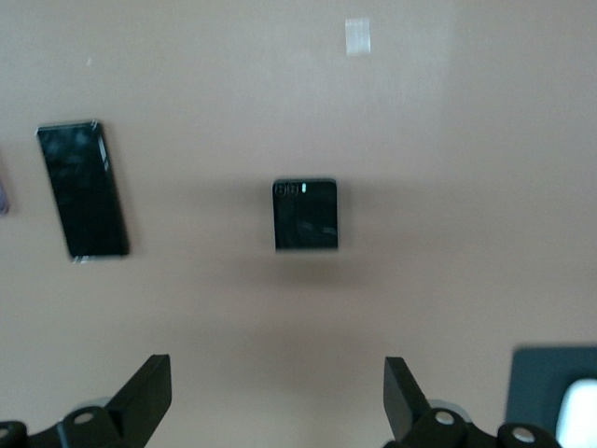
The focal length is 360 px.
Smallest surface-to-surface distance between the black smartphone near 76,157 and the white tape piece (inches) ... 10.7
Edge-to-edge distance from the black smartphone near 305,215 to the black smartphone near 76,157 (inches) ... 7.0
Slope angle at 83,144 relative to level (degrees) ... 1
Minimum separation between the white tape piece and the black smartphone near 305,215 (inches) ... 4.9
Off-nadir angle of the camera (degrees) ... 16
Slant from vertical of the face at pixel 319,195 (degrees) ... 87
